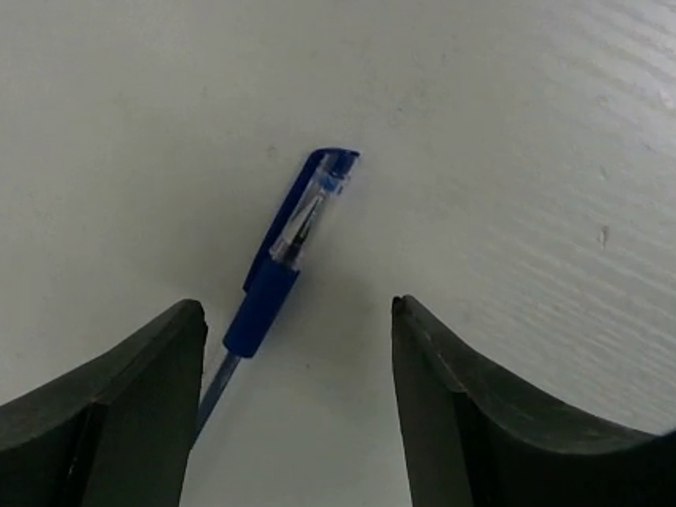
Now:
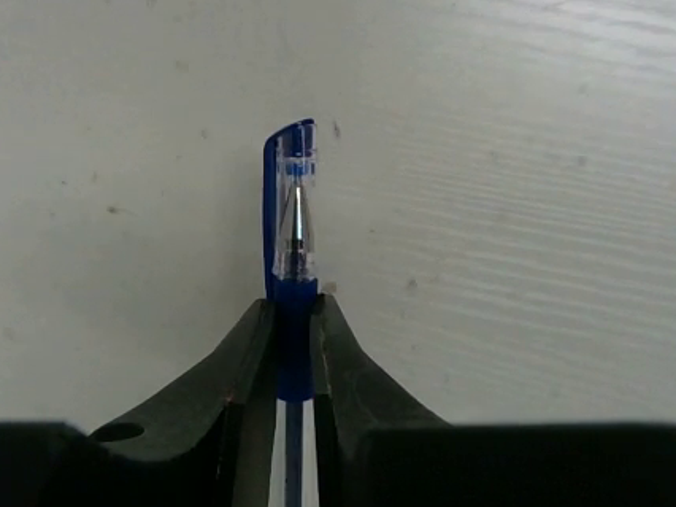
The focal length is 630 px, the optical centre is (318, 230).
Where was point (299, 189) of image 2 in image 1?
moved
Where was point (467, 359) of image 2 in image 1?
out of view
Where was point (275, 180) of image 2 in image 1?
moved
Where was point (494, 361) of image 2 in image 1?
out of view
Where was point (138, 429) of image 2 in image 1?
on the gripper
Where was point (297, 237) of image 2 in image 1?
moved
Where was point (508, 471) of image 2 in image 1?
on the gripper
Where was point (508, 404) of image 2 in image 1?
out of view
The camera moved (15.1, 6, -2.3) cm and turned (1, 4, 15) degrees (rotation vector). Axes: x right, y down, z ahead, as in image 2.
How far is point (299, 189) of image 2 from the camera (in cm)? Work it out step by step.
Match in image 1: it moved, so can't triangulate
Estimated depth ≈ 17.2 cm
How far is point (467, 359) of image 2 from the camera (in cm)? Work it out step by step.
Match in image 1: out of view, so can't triangulate
Estimated depth ≈ 18.4 cm
